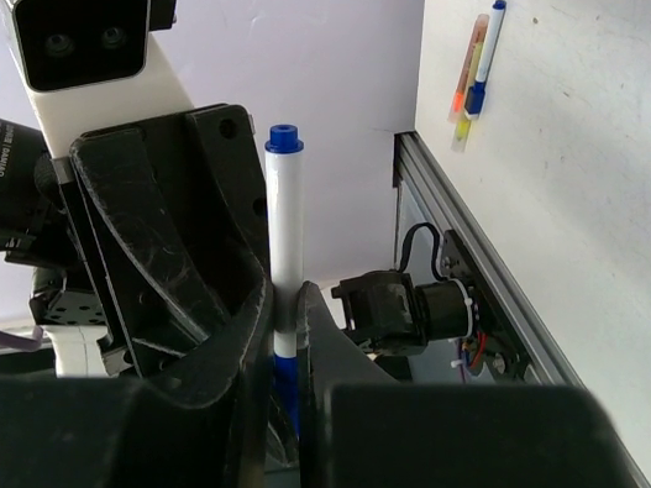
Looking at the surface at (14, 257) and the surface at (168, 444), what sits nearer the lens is the surface at (168, 444).
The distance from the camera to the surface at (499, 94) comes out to 42.8 centimetres.
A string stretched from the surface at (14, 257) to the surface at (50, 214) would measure 4.2 centimetres.
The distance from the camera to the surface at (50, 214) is 23.2 centimetres.
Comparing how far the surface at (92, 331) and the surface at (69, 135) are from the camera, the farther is the surface at (92, 331).
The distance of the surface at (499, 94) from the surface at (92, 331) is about 38.9 centimetres.
